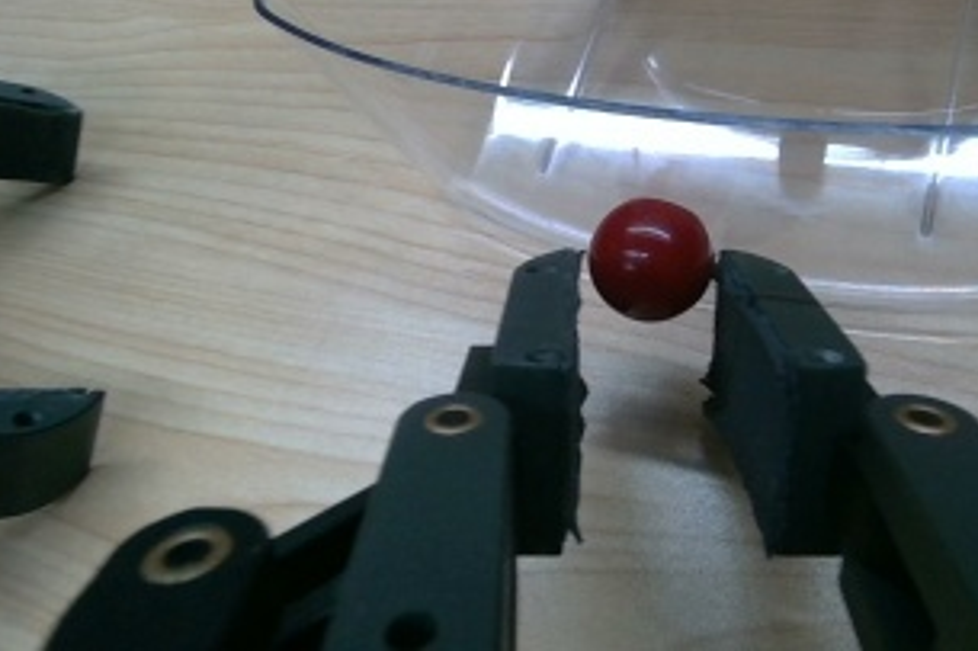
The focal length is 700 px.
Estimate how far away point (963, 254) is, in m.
0.123
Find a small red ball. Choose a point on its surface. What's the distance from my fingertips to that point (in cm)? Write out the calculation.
Where the fingertips would meet: pixel (647, 306), depth ≈ 11.2 cm
Small red ball: pixel (652, 258), depth ≈ 8.4 cm
Forward = object depth - fingertip depth = 8.4 - 11.2 = -2.8 cm
Right of the fingertips ≈ -0.2 cm
Down from the fingertips ≈ -0.7 cm
Total distance = √(forward² + right² + down²) = √((-2.8)² + (-0.2)² + (-0.7)²) = 2.9 cm
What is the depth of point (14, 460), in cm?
11.0
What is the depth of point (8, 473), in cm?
11.0
